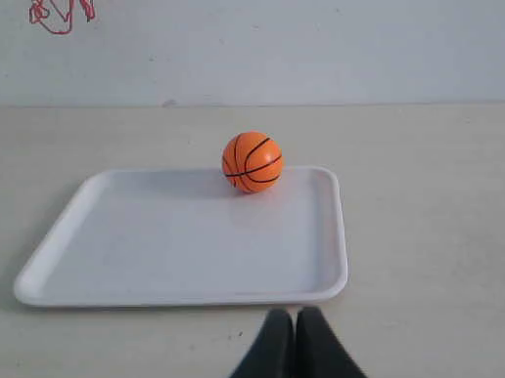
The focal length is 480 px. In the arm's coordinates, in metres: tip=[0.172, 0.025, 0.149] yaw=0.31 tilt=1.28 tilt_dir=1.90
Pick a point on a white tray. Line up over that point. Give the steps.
White tray: at (179, 255)
Going straight down, the gripper lands: below the picture
Gap right in the picture ≈ -0.105 m
Gap up in the picture ≈ 0.231 m
Picture right, in the arm's axes = (cos(yaw), sin(yaw)) = (cos(0.31), sin(0.31)) = (0.952, 0.305)
Picture up, in the arm's axes = (-sin(yaw), cos(yaw)) = (-0.305, 0.952)
Move = gap right × picture right + gap up × picture up = -0.105 × (0.952, 0.305) + 0.231 × (-0.305, 0.952) = (-0.170, 0.188) m
Goal = tip + move = (0.172, 0.025) + (-0.170, 0.188) = (0.002, 0.213) m
Length of the move = √((-0.170)² + 0.188²) = 0.253 m
Lined up before the move (within 0.02 m)? 0.253 ≥ 0.02, so no
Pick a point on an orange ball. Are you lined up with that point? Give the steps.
Orange ball: at (252, 161)
Going straight down, the gripper lands: below the picture
Gap right in the picture ≈ -0.043 m
Gap up in the picture ≈ 0.310 m
Picture right, in the arm's axes = (cos(yaw), sin(yaw)) = (cos(0.31), sin(0.31)) = (0.952, 0.305)
Picture up, in the arm's axes = (-sin(yaw), cos(yaw)) = (-0.305, 0.952)
Move = gap right × picture right + gap up × picture up = -0.043 × (0.952, 0.305) + 0.310 × (-0.305, 0.952) = (-0.135, 0.282) m
Goal = tip + move = (0.172, 0.025) + (-0.135, 0.282) = (0.037, 0.307) m
Length of the move = √((-0.135)² + 0.282²) = 0.313 m
Lined up (within 0.02 m)? 0.313 ≥ 0.02, so no
